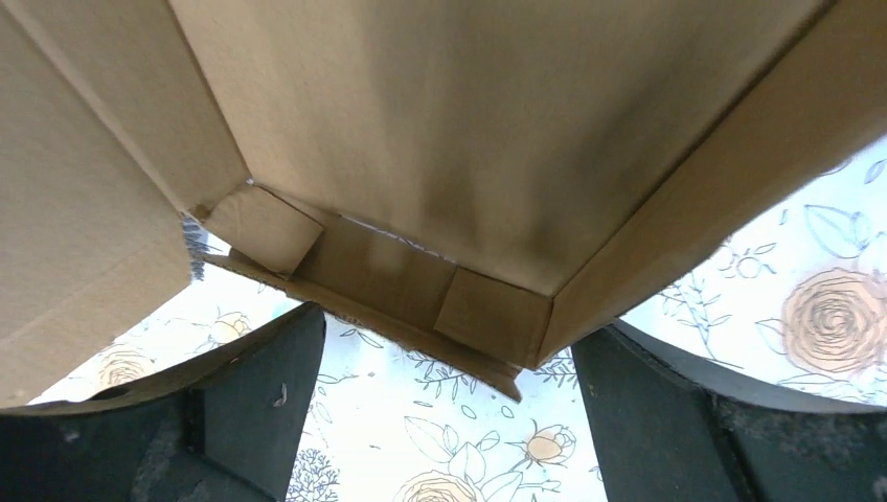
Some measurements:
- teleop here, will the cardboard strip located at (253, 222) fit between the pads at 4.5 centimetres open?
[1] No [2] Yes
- 2
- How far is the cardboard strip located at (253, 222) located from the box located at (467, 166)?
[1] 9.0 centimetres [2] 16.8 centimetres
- 1
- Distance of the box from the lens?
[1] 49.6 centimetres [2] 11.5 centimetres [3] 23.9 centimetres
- 2
